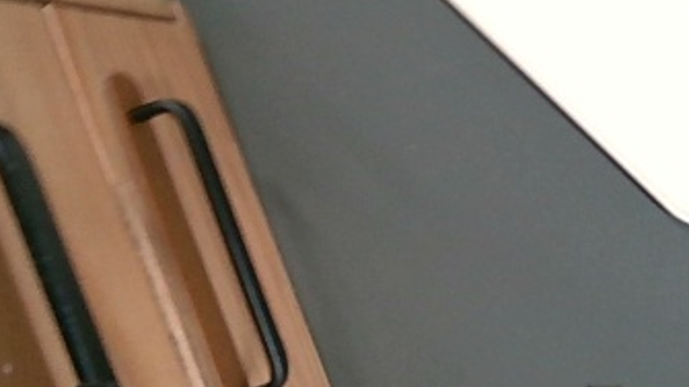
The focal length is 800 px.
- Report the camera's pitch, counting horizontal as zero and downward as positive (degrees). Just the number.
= 73
